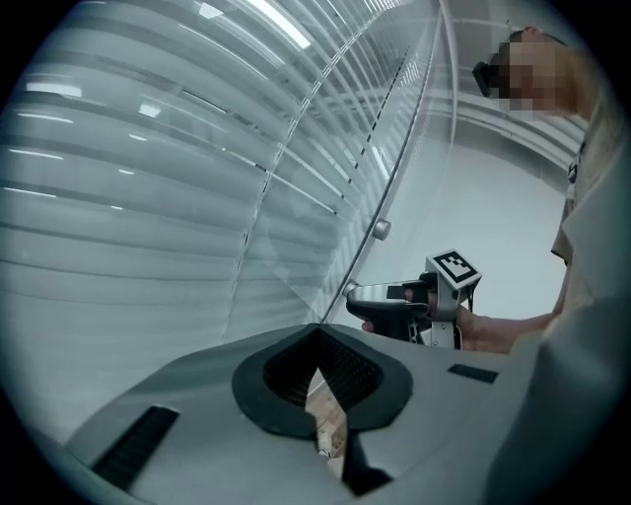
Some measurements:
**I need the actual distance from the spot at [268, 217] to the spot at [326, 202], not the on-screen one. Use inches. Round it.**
approx 3 inches

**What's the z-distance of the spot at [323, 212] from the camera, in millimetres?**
The spot at [323, 212] sits about 178 millimetres away.

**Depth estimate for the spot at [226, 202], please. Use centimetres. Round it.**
Maybe 10 centimetres.

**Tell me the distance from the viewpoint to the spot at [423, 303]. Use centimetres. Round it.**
Looks like 16 centimetres.

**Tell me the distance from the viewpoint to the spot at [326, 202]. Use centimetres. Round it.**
17 centimetres, roughly.

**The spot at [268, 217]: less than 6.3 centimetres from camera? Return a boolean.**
false

